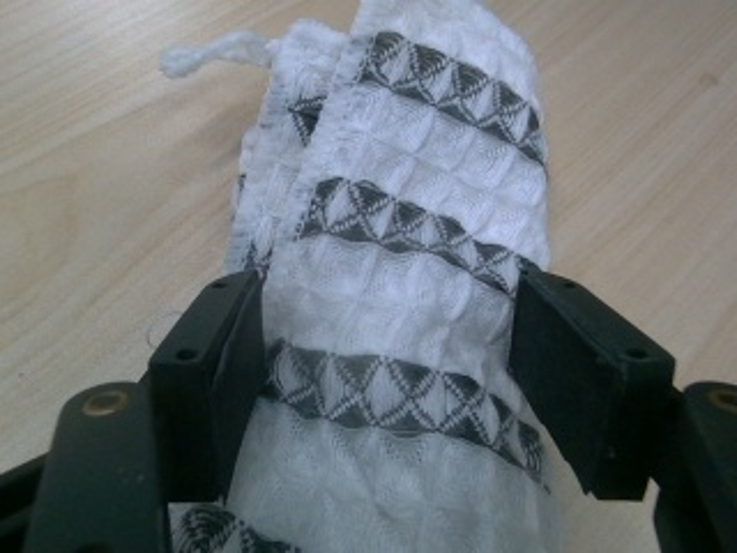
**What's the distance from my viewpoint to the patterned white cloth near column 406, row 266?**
10 centimetres

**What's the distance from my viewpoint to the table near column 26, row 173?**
14 centimetres

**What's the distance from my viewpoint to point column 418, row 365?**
9 centimetres

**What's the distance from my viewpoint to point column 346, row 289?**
10 centimetres

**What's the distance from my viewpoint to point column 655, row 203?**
15 centimetres

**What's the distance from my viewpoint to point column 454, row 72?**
12 centimetres

